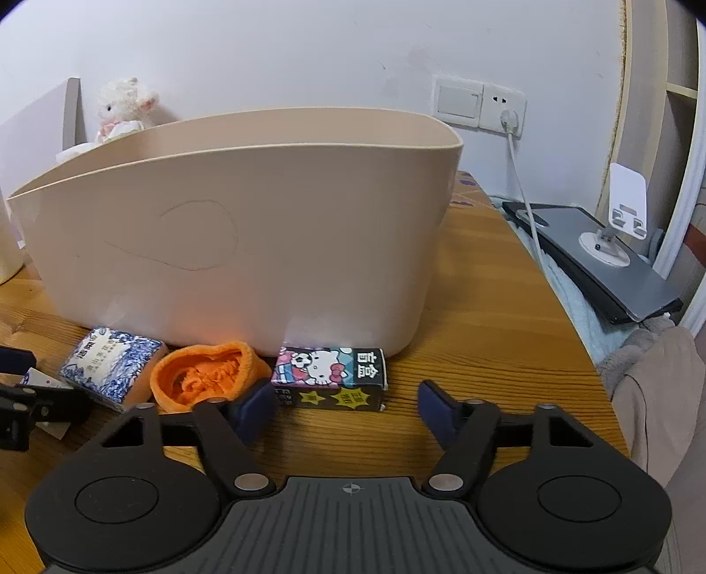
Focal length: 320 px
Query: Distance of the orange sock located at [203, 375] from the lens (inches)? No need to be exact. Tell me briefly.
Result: Depth: 6in.
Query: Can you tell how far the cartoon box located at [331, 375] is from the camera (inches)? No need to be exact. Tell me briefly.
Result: 6in, roughly.
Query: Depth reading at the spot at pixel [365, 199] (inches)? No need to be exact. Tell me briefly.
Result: 4in.
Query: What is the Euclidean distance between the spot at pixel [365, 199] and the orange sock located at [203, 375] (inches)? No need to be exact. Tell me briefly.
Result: 4in
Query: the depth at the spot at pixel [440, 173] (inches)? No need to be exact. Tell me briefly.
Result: I'd say 4in.
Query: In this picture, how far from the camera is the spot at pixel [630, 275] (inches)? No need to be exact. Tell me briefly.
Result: The spot at pixel [630, 275] sits about 14in away.
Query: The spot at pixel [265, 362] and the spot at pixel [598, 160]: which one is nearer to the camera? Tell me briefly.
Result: The closer one is the spot at pixel [265, 362].
